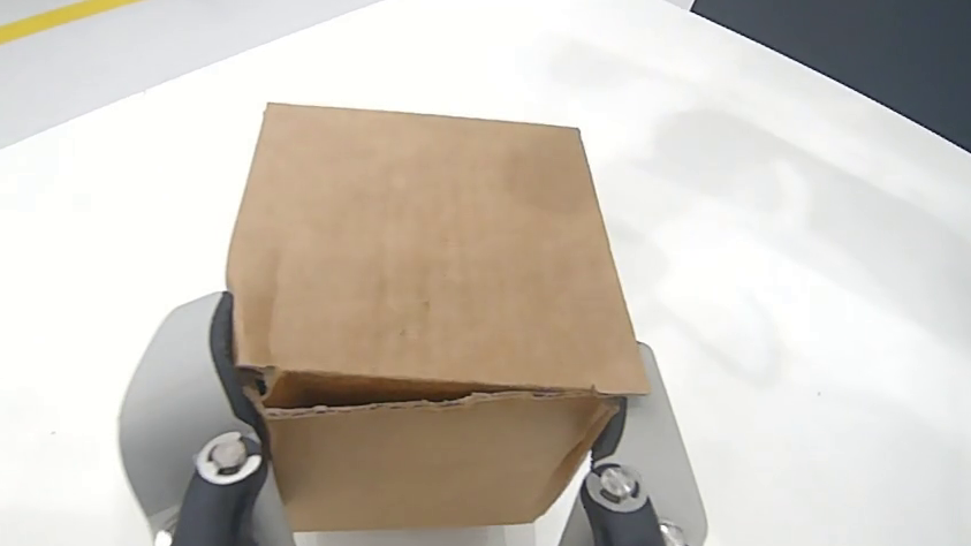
How wide is the small brown cardboard carton located at (438, 351) from the gripper's point of view, in mm?
77mm

